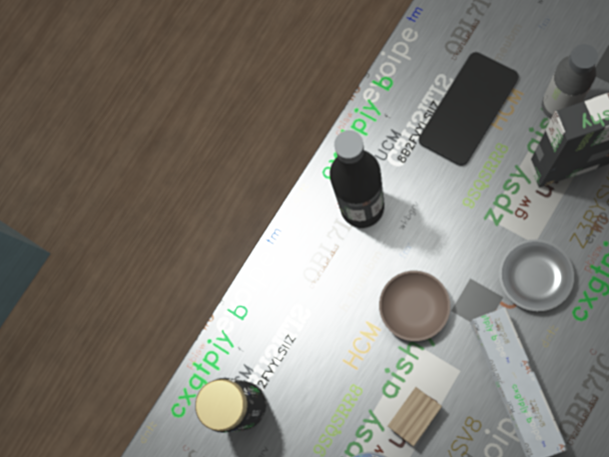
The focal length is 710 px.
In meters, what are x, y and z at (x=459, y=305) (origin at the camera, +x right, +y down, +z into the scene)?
(0.197, 0.098, 0.894)

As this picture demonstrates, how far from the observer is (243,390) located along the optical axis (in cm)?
80.3

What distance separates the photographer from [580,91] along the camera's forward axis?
849mm

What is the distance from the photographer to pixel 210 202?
1796 millimetres

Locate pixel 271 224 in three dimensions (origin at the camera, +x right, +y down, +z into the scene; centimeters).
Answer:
(-4.4, -0.5, 95.5)

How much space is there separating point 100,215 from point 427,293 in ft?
3.79

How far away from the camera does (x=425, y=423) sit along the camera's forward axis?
840mm

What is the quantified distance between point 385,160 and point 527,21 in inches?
10.90

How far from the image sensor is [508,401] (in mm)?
820

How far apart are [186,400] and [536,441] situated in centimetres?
43.5

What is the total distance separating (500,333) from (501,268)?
0.284 ft

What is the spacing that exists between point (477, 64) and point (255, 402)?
534 millimetres

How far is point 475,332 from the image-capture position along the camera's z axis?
86.9 cm

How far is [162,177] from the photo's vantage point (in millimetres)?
1831

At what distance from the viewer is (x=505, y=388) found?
824 mm

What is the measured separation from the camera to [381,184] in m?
0.83

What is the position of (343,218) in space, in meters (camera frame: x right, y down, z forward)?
(0.051, -0.013, 0.944)

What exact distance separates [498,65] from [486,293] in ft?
1.02
